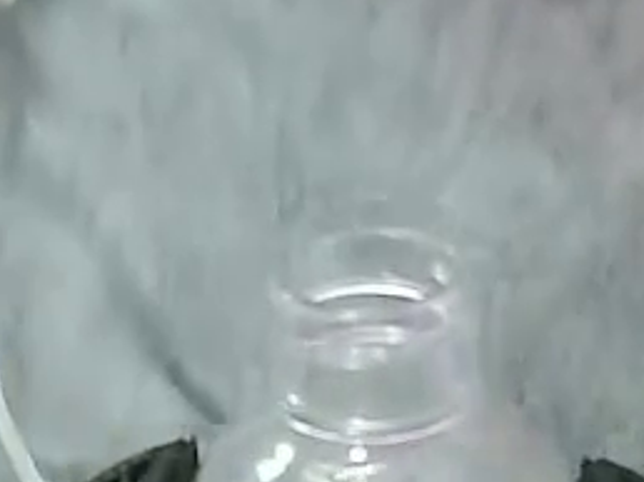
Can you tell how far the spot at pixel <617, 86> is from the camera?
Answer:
I'd say 24.8 cm.
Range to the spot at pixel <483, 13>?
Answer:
Somewhere near 24.8 cm.
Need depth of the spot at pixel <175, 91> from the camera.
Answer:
The spot at pixel <175, 91> sits about 23.8 cm away.
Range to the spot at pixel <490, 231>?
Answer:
About 23.9 cm from the camera.
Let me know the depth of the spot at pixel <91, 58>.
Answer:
It's roughly 23.6 cm from the lens.
